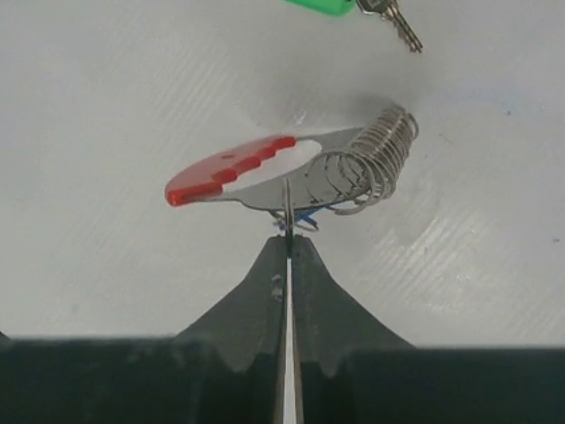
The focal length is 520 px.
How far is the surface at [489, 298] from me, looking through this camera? 30.2 centimetres
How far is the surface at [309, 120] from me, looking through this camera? 30.1 centimetres
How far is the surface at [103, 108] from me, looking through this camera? 31.6 centimetres
